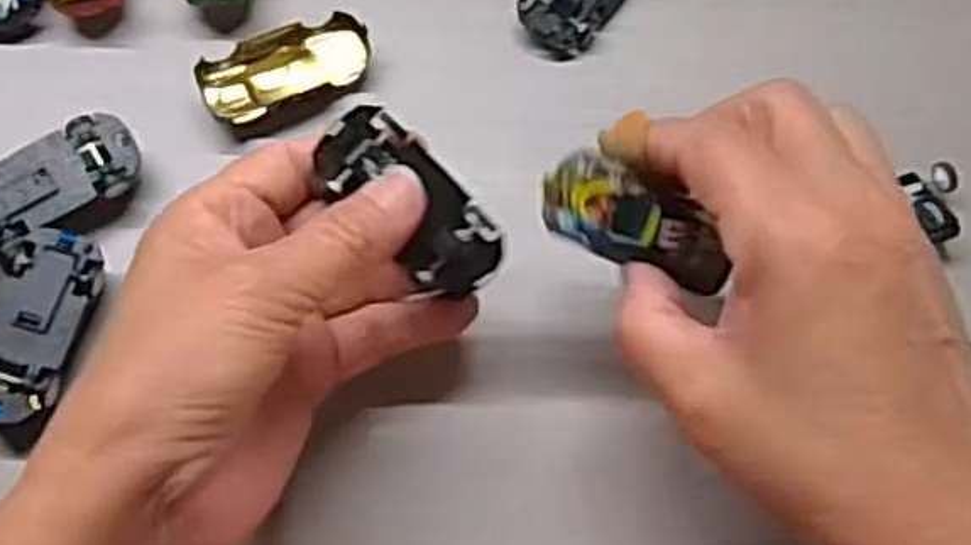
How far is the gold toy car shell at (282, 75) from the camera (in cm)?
40.4
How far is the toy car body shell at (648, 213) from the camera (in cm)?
32.1
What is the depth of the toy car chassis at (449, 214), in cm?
32.7
